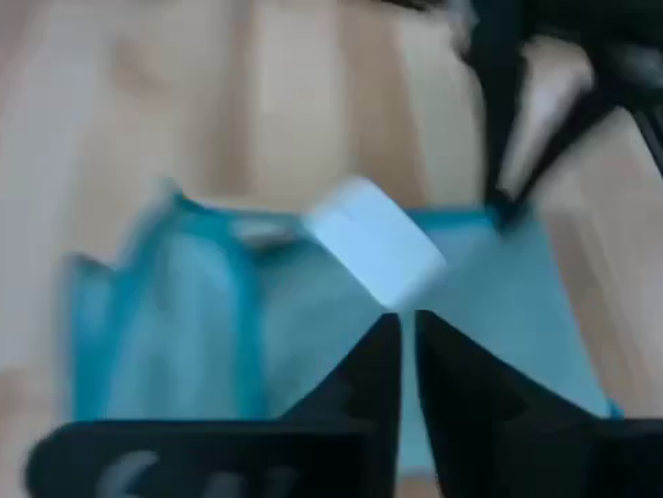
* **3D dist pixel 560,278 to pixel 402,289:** 9.0 centimetres.
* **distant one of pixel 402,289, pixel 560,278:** Pixel 560,278.
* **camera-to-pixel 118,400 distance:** 18.4 centimetres.
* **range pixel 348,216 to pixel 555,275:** 10.9 centimetres.
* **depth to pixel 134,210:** 22.9 centimetres.
